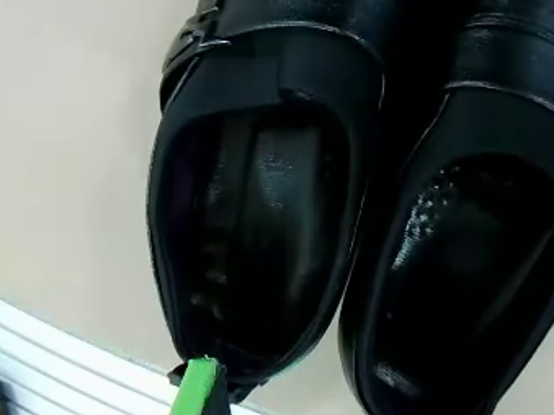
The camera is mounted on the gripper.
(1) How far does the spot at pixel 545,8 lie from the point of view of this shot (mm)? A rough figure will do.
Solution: 147
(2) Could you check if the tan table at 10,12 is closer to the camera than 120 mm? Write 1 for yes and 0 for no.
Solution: 0
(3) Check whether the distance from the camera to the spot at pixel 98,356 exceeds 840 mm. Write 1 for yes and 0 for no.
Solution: 0
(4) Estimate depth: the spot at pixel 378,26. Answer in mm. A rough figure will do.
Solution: 154
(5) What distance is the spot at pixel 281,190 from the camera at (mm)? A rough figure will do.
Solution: 170
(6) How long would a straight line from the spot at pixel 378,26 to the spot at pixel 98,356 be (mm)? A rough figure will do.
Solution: 421
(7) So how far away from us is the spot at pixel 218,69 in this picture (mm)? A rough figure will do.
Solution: 166
